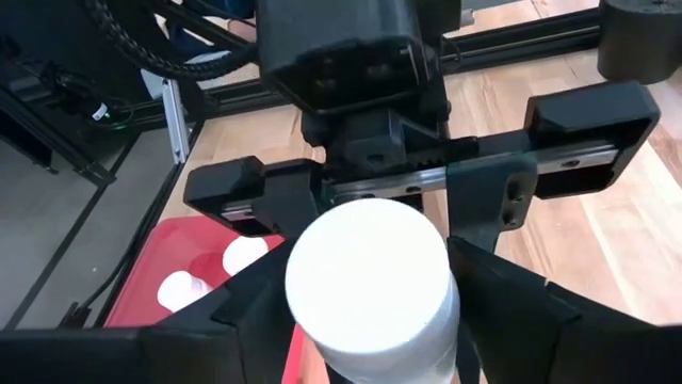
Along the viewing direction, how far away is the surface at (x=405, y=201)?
6.3 inches.
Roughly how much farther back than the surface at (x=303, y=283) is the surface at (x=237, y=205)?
3.2 inches.
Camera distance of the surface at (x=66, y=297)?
61.6 inches.
